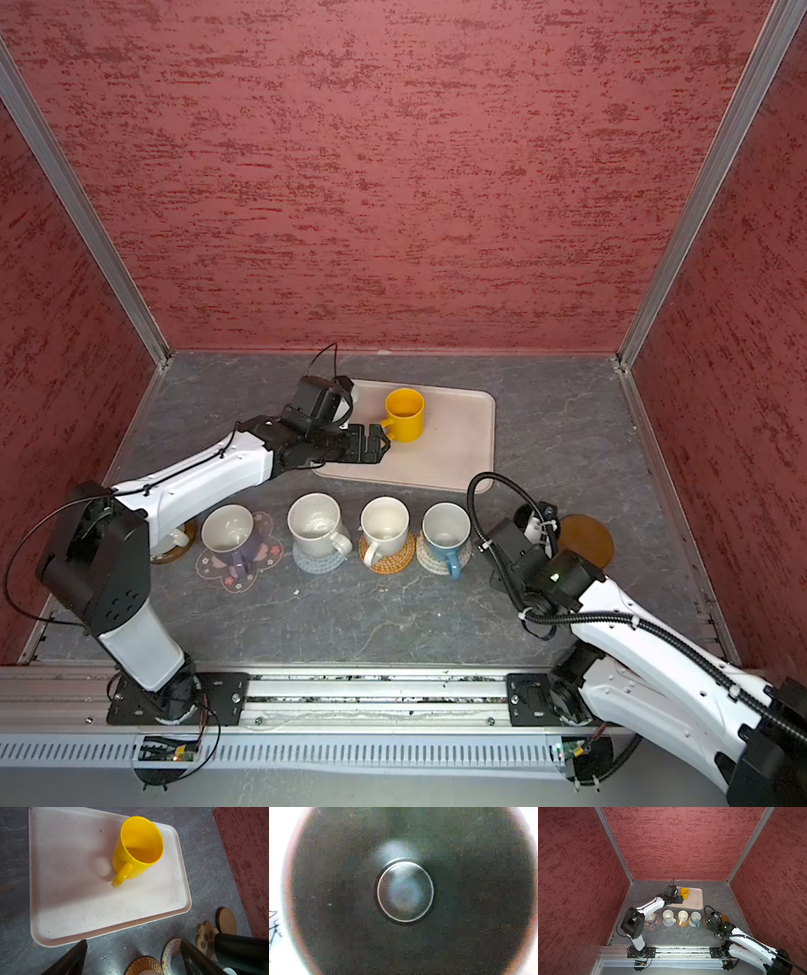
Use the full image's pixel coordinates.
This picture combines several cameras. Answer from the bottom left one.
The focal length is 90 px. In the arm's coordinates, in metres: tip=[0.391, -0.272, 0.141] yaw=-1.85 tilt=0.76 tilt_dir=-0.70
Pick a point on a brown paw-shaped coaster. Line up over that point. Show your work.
Brown paw-shaped coaster: at (206, 938)
Going straight down, the gripper lands at: (111, 927)
Gap right in the image ≈ 0.306 m
Gap up in the image ≈ -0.049 m
Image right, in the arm's axes = (cos(yaw), sin(yaw)) = (cos(-1.85), sin(-1.85)) = (-0.276, -0.961)
Image up, in the arm's axes = (-sin(yaw), cos(yaw)) = (0.961, -0.276)
Move = gap right × image right + gap up × image up = 0.306 × (-0.276, -0.961) + (-0.049) × (0.961, -0.276) = (-0.132, -0.281) m
Target = tip + move = (0.391, -0.272) + (-0.132, -0.281) = (0.259, -0.553) m
Distance to move = √((-0.132)² + (-0.281)²) = 0.310 m
Lined up before moving (within 0.02 m)? 0.310 ≥ 0.02, so no
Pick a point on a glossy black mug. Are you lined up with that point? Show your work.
Glossy black mug: at (241, 948)
Going straight down, the gripper lands at: (111, 927)
Gap right in the image ≈ 0.314 m
Gap up in the image ≈ -0.056 m
Image right, in the arm's axes = (cos(yaw), sin(yaw)) = (cos(-1.85), sin(-1.85)) = (-0.276, -0.961)
Image up, in the arm's axes = (-sin(yaw), cos(yaw)) = (0.961, -0.276)
Move = gap right × image right + gap up × image up = 0.314 × (-0.276, -0.961) + (-0.056) × (0.961, -0.276) = (-0.140, -0.286) m
Target = tip + move = (0.391, -0.272) + (-0.140, -0.286) = (0.251, -0.558) m
Distance to move = √((-0.140)² + (-0.286)²) = 0.318 m
Lined up (within 0.02 m)? 0.318 ≥ 0.02, so no
